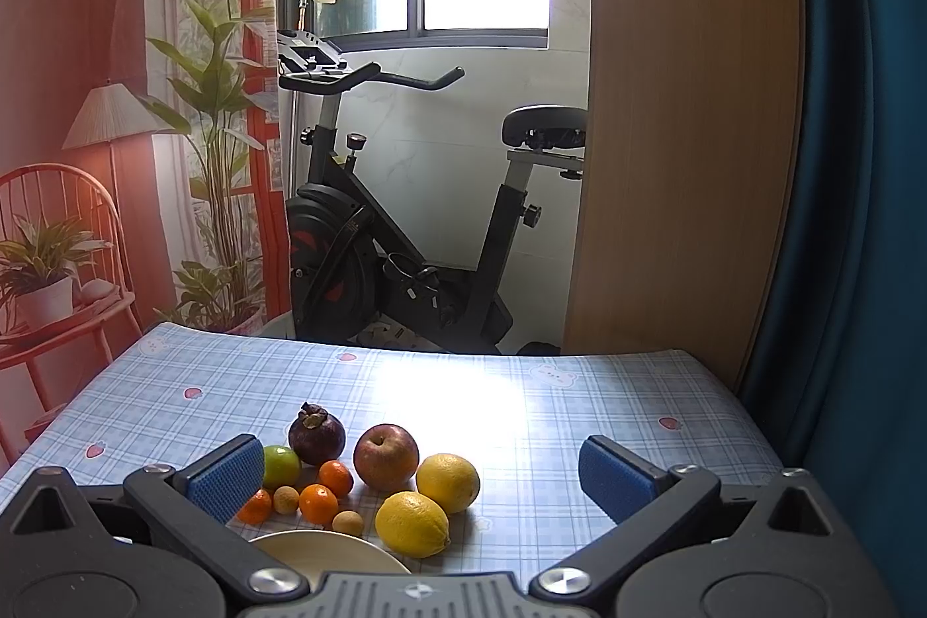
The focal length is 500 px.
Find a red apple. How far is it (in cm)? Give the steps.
Location: (386, 457)
Edges: (353, 458), (419, 458)
Apparent size = 419 - 353 = 66 px
Physical size ~ 6.5 cm
Depth = focal length * physical size / apparent size = 500 * 6.5 / 66 = 49.2 cm
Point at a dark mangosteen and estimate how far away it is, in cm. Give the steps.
Location: (317, 442)
Edges: (293, 421), (341, 453)
Apparent size = sqrt((341 - 293)**2 + (453 - 421)**2) = 58 px
Physical size ~ 6.0 cm
Depth = focal length * physical size / apparent size = 500 * 6.0 / 58 = 51.7 cm
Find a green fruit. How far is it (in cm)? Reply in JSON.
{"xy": [280, 467], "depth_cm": 46.1}
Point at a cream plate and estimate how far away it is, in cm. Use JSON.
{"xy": [330, 553], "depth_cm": 39.0}
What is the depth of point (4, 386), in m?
0.776
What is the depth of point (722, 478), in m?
0.461
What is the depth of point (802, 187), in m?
0.512
